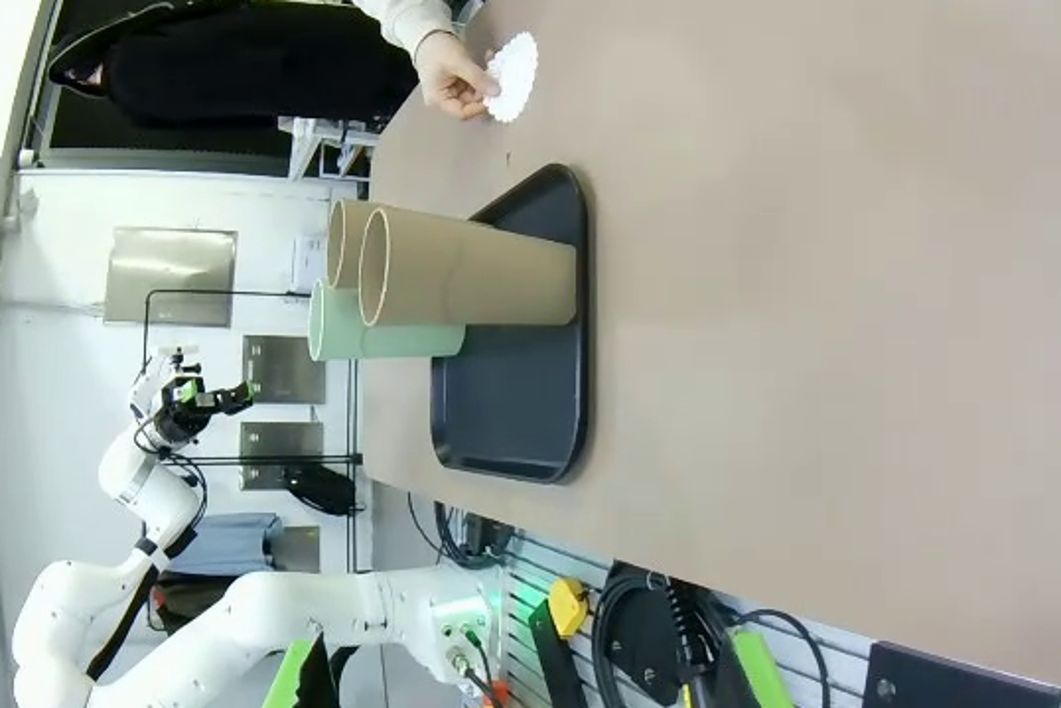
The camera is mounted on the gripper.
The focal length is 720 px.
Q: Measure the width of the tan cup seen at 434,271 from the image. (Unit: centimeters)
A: 7.5
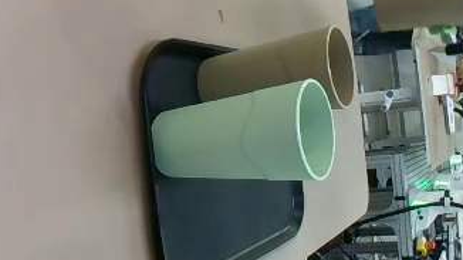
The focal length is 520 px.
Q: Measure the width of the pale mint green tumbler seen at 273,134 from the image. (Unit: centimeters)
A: 7.2
